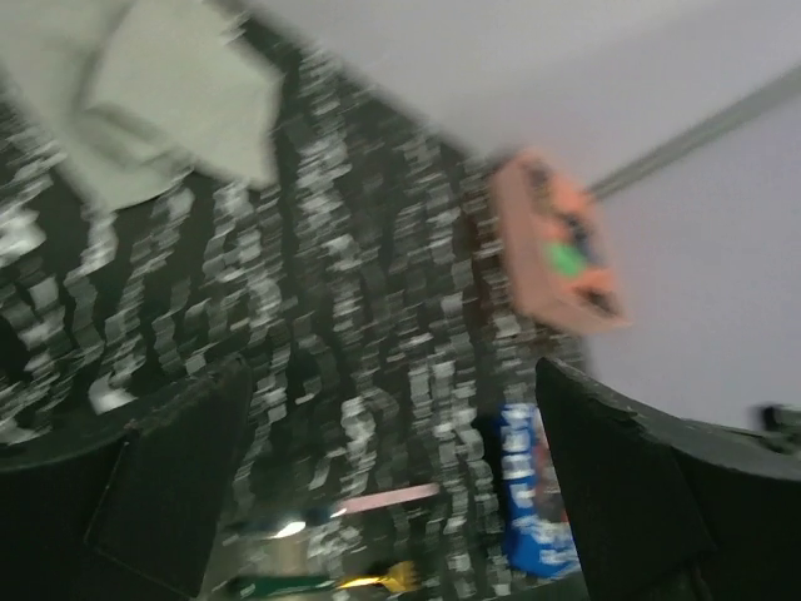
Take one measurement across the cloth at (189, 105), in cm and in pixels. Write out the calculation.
Real size ≈ 25.4 cm
Edges: (28, 105), (278, 105)
Size in pixels = 278 - 28 = 250 px
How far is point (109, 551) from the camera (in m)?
0.08
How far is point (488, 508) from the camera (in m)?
0.56
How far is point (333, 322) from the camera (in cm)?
50.9
